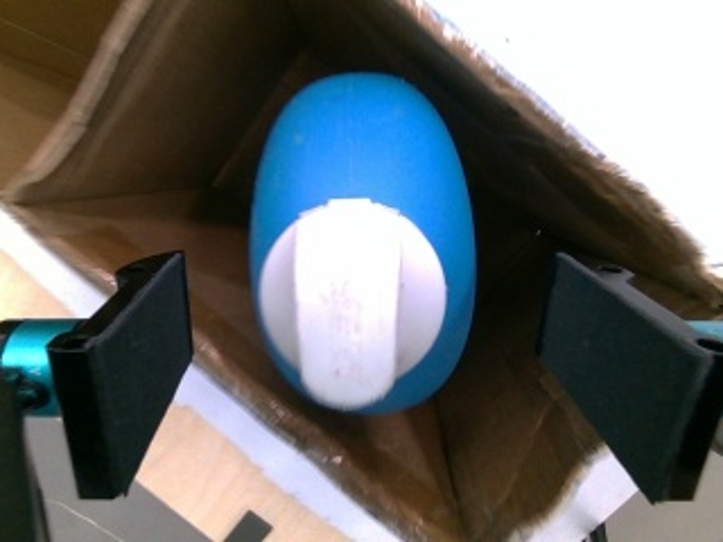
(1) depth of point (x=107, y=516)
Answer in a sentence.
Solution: Point (x=107, y=516) sits 118.6 centimetres from the camera.
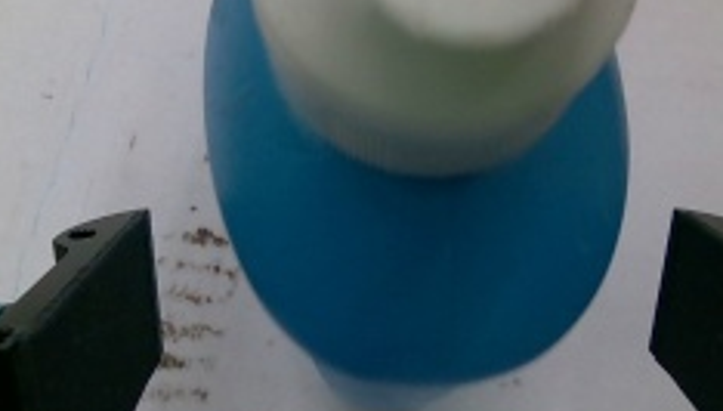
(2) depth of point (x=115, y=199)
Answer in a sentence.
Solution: Point (x=115, y=199) sits 24.7 centimetres from the camera.
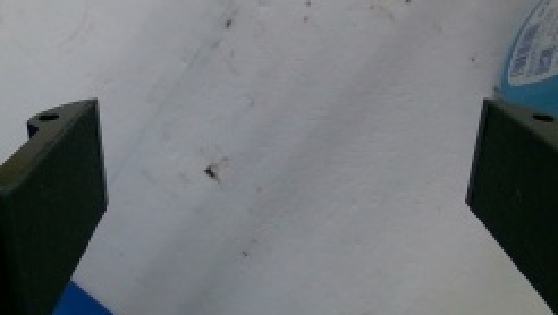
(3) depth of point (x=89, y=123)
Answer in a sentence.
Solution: Point (x=89, y=123) sits 10.3 centimetres from the camera.
